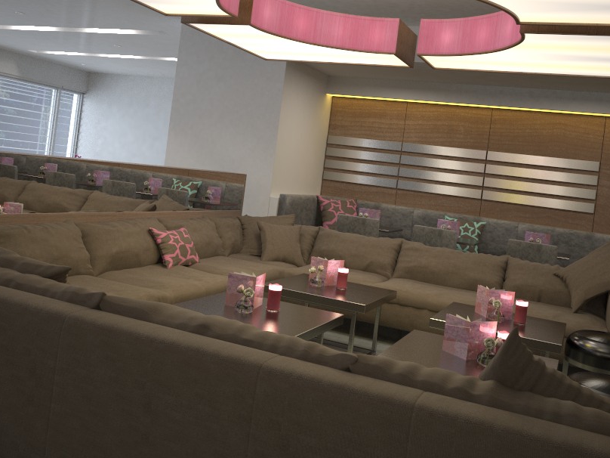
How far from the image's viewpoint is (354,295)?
397cm

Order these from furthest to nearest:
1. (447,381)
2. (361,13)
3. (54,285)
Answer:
(361,13), (54,285), (447,381)

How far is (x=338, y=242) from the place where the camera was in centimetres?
522

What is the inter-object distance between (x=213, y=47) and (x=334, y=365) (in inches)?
214

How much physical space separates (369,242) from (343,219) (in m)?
0.77

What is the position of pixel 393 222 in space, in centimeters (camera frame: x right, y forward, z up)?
(94, 708, 7)

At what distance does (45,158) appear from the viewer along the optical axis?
12.2 ft

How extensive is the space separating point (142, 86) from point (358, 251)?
857 centimetres

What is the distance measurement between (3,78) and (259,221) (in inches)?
323

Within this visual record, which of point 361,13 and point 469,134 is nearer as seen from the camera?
point 361,13

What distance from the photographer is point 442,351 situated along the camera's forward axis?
2910 millimetres

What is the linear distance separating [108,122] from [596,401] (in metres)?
12.3

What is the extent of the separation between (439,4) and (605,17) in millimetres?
2428

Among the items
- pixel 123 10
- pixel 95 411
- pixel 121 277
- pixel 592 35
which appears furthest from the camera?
pixel 123 10

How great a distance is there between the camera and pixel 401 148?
23.6ft

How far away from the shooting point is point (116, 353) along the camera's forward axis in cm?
183

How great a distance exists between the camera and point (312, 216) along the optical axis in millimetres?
7014

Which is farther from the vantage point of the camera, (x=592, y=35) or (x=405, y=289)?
(x=405, y=289)

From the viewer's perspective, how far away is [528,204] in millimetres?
6695

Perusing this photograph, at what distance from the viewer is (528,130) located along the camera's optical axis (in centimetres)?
668

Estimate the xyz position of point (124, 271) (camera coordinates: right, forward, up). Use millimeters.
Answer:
(-1042, 3903, -244)

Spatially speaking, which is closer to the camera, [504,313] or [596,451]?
[596,451]

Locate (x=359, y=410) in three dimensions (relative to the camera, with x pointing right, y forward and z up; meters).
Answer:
(0.12, 1.57, -0.41)
